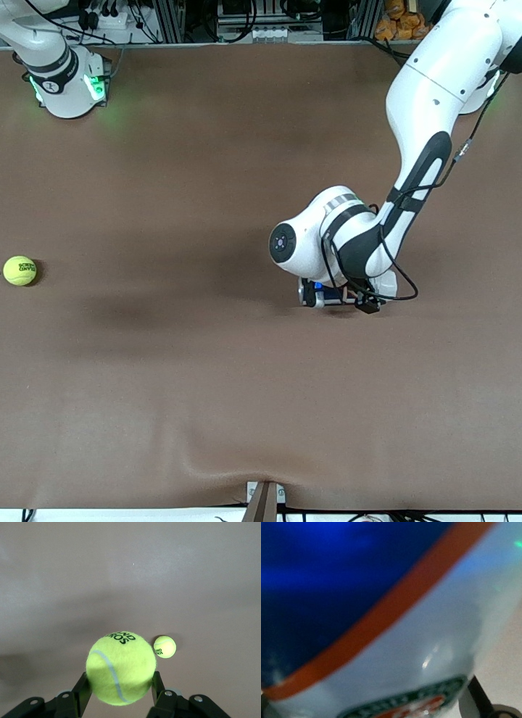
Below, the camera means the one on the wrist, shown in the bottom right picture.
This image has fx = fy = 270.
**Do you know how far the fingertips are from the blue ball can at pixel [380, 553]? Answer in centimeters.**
It measures 8.7 centimeters.

